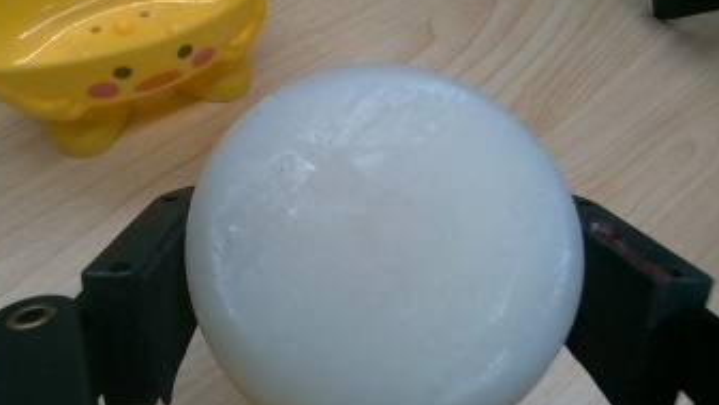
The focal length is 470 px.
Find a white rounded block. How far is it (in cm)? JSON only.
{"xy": [384, 236], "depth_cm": 6.9}
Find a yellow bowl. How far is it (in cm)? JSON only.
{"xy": [78, 22], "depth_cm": 18.5}
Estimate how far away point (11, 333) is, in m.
0.061
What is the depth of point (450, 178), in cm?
7.2
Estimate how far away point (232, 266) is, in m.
0.069
